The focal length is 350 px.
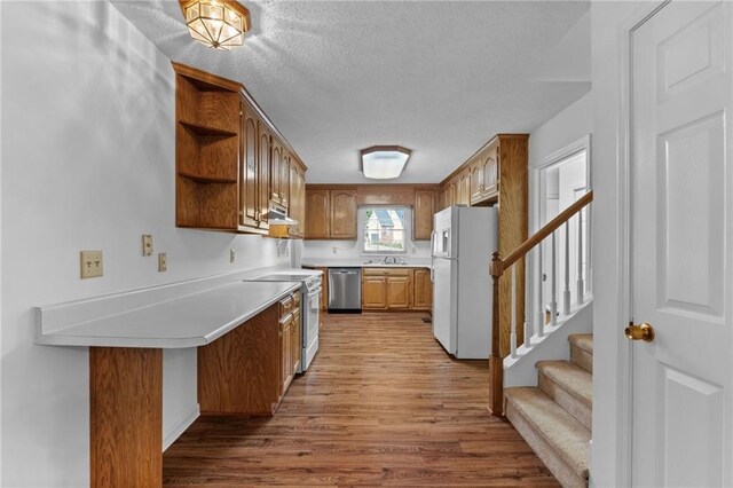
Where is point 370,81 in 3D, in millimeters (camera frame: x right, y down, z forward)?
(28, -1112, 2404)

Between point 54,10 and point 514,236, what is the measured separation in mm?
3760

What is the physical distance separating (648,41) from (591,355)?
1851 mm

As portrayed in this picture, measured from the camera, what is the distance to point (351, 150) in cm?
415

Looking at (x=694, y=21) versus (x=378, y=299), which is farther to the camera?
(x=378, y=299)

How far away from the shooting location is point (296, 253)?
19.1 feet

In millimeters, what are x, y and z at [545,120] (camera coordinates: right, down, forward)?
(1652, -1135, 3230)

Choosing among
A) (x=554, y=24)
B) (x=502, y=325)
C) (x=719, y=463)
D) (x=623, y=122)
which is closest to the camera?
(x=719, y=463)

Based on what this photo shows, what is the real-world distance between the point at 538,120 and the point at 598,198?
207 centimetres

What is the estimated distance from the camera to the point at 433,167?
5074mm

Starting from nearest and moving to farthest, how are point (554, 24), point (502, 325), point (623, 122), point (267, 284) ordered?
point (623, 122), point (554, 24), point (267, 284), point (502, 325)

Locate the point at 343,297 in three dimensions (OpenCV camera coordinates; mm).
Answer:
(-416, 944, 6215)

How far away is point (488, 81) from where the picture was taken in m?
2.42

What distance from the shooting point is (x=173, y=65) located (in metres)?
2.21

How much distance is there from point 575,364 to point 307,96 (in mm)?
2743

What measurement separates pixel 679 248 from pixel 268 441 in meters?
2.27

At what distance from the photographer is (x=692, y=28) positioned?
42.0 inches

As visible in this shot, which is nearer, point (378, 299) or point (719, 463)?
point (719, 463)

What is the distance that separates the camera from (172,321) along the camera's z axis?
1570 millimetres

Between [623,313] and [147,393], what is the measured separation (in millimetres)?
1945

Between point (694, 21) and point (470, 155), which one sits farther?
point (470, 155)

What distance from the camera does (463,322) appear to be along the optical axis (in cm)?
376

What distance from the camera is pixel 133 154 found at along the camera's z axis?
1.85 meters
